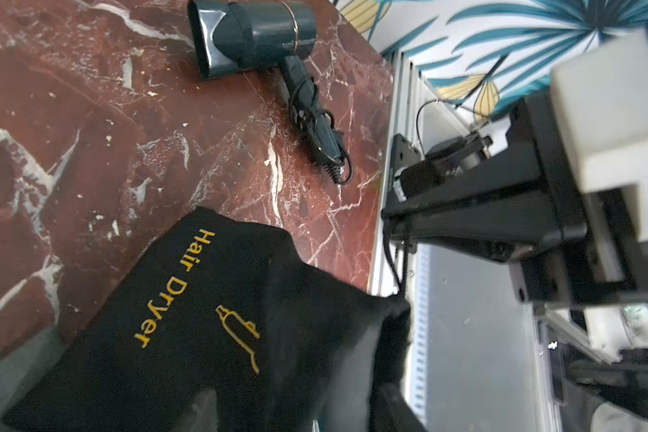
does the gripper need to shift right to line up with the dark teal hair dryer located at <250, 41>
Write 1 for yes and 0 for no.
=> 0
Along the tool's pointing axis, how far past the tip is the dark teal hair dryer located at <250, 41> (cm)? Number only.
=> 32.7
